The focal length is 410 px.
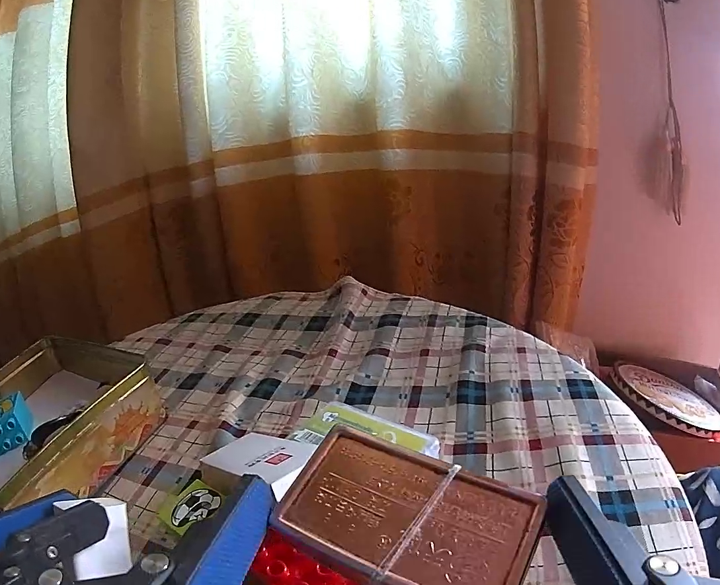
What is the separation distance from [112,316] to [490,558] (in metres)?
0.846

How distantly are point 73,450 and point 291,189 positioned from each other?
56.4 centimetres

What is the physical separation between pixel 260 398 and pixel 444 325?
0.173 m

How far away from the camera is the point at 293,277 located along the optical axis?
0.743 m

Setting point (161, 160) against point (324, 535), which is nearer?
point (324, 535)

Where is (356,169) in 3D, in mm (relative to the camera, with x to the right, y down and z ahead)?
(-9, -202, 646)

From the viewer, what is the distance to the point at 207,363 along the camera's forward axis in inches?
14.26

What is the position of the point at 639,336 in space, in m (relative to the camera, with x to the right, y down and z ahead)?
(0.591, 0.071, 0.717)

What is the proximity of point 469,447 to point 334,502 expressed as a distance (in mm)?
144

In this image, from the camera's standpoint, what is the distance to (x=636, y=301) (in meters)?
0.693

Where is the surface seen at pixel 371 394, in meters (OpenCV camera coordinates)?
(0.008, 0.074, 0.289)

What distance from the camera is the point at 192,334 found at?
41.5cm

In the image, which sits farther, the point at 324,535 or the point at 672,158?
the point at 672,158

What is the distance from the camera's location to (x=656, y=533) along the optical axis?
0.429 feet

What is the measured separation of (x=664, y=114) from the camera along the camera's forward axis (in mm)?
559

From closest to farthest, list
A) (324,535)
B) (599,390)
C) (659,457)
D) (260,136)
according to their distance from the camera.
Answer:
(324,535) → (659,457) → (599,390) → (260,136)

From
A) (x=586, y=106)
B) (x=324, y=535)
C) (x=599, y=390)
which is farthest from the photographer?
(x=586, y=106)

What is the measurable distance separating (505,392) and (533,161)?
41.1 cm

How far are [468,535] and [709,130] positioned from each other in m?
0.891

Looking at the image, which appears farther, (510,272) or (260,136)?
(260,136)

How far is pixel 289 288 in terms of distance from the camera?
75.3cm

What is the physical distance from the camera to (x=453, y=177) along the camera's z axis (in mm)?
634

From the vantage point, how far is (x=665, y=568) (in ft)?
0.163
